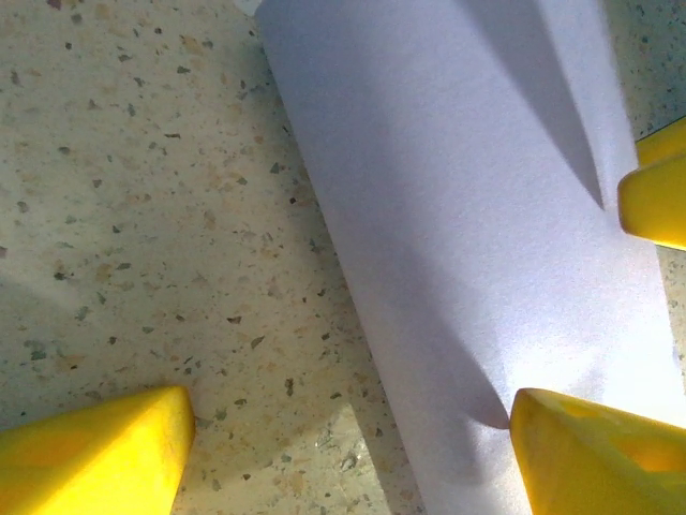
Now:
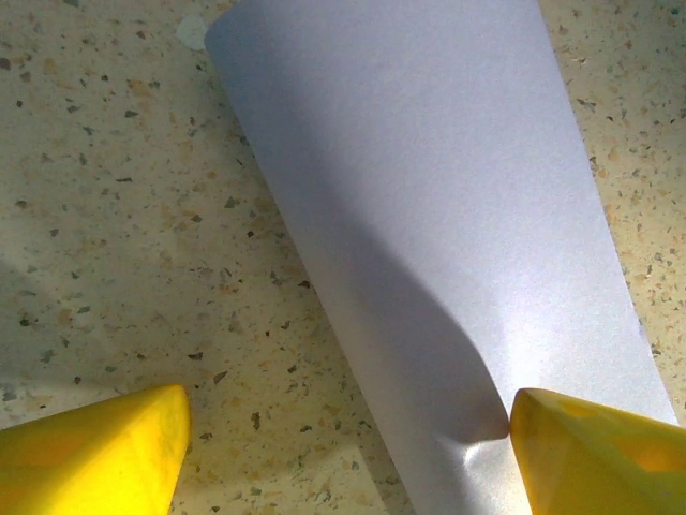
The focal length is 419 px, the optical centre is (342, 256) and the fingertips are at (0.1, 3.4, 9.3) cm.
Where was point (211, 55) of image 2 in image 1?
[262, 29]
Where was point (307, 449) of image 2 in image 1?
[336, 415]
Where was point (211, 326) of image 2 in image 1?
[251, 290]
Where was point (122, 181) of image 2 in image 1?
[171, 137]
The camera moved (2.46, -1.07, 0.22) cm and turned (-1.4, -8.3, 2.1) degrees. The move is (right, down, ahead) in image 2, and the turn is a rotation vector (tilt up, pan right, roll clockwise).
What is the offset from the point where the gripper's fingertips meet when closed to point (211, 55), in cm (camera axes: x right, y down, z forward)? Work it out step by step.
In image 1: (262, 29)
Lens distortion: small
Corrected for the turn = (262, 29) rotated by (1.4, 8.3, -2.1) degrees = (315, 22)
Shift in x = 315 - 211 = 104 px
Pixels from centre = 315 - 342 = -27 px
Depth = (focal length · move right - pixels from centre · move ahead) / shift = (419 · 2.46 - (-27) · 0.22) / 104 = (1030.74 - (-5.94)) / 104 = 1036.68 / 104 = 10.0 cm
Right of the camera = (x - centre x) · depth / focal length = (211 - 342) · 10.0 / 419 = -3.1 cm
Down from the camera = (y - centre y) · depth / focal length = (55 - 256) · 10.0 / 419 = -4.8 cm
From the fingertips = (right, down, depth) - fingertips = (-3.1, -4.8, 10.0) - (0.1, 3.4, 9.3) = (-3.2, -8.2, 0.7) cm
Between the fingers? no
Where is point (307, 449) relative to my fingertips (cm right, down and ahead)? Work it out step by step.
In image 1: (336, 415)
Lens distortion: small
Corrected for the turn = (336, 415) rotated by (1.4, 8.3, -2.1) degrees = (402, 404)
Shift in x = 402 - 307 = 95 px
Pixels from centre = 402 - 342 = 60 px
Depth = (focal length · move right - pixels from centre · move ahead) / shift = (419 · 2.46 - 60 · 0.22) / 95 = (1030.74 - 13.2) / 95 = 1017.54 / 95 = 10.7 cm
Right of the camera = (x - centre x) · depth / focal length = (307 - 342) · 10.7 / 419 = -0.9 cm
Down from the camera = (y - centre y) · depth / focal length = (449 - 256) · 10.7 / 419 = 4.9 cm
From the fingertips = (right, down, depth) - fingertips = (-0.9, 4.9, 10.7) - (0.1, 3.4, 9.3) = (-1.0, 1.5, 1.4) cm
Between the fingers? no
